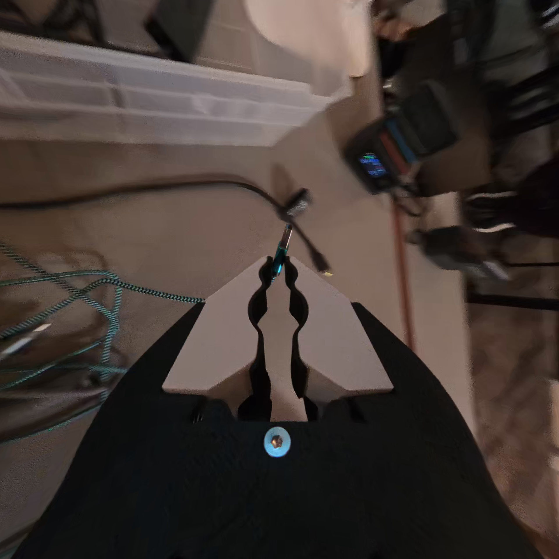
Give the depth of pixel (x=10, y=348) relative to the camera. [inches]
6.3 inches
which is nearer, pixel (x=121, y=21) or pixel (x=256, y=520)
pixel (x=256, y=520)
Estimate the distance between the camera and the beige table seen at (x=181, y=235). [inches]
8.3 inches
